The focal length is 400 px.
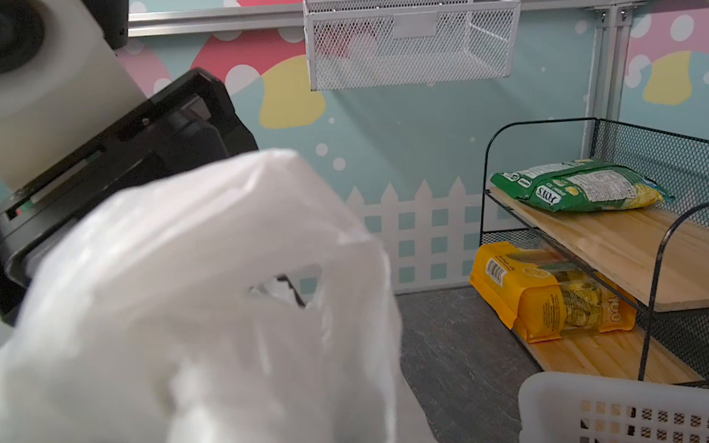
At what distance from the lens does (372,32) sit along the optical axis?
0.442m

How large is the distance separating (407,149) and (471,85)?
0.142 metres

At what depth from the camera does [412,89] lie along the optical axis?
24.88 inches

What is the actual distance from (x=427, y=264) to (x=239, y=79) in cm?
44.6

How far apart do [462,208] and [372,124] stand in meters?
0.220

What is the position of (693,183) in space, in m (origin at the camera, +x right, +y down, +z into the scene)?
(0.461, -0.053, 0.579)

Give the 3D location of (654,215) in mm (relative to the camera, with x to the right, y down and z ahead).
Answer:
(340, -10, 483)

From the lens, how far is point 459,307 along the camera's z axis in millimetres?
631

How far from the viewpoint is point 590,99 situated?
687 mm

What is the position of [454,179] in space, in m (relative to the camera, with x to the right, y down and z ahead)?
(0.170, -0.072, 0.699)

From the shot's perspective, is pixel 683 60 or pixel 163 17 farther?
pixel 683 60

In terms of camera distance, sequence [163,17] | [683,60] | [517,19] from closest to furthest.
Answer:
[517,19] → [163,17] → [683,60]

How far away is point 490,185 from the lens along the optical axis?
60.0 cm

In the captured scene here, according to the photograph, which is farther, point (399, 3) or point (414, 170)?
point (414, 170)

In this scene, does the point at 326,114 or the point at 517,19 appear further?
the point at 326,114

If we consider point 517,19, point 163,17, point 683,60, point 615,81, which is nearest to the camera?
point 517,19

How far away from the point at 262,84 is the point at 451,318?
17.05 inches

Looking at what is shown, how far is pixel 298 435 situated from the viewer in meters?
0.060

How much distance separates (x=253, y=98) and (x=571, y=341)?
53.4 cm

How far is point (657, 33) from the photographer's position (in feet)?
1.934

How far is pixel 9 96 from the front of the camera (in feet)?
0.278

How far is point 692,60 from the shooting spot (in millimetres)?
550

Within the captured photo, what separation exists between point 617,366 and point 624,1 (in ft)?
1.578
